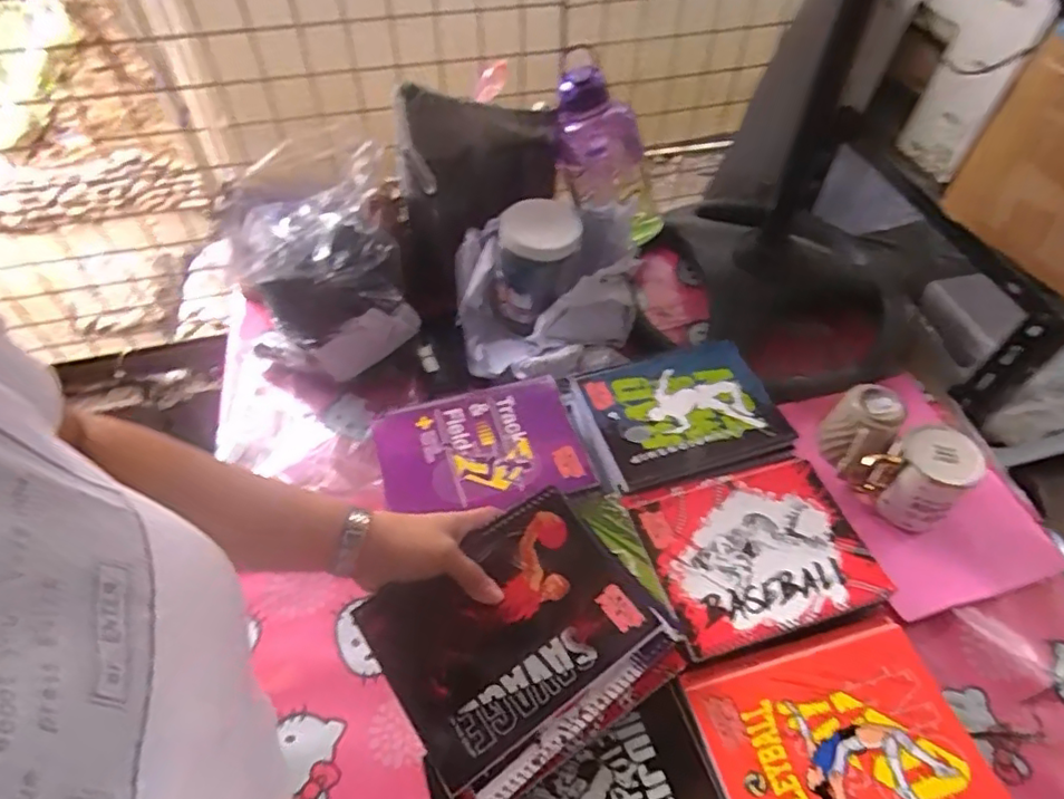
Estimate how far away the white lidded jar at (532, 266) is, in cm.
82.5
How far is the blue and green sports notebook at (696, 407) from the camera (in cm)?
69.0
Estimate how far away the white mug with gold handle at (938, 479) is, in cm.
68.6
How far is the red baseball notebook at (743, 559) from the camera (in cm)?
58.8
